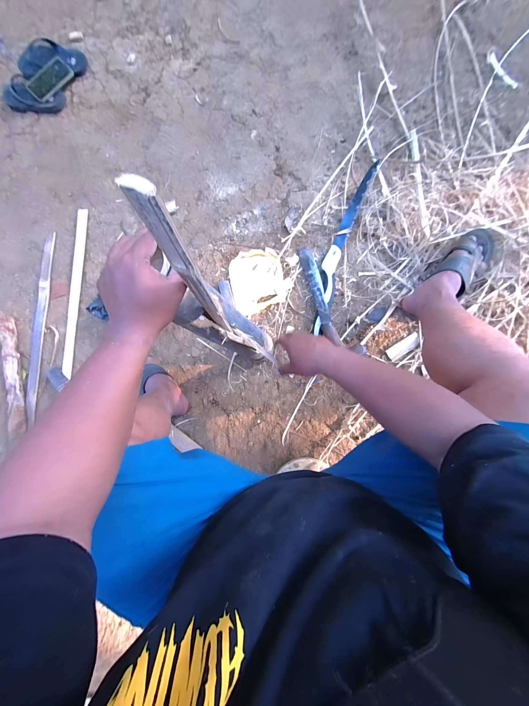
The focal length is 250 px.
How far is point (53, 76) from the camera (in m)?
0.905
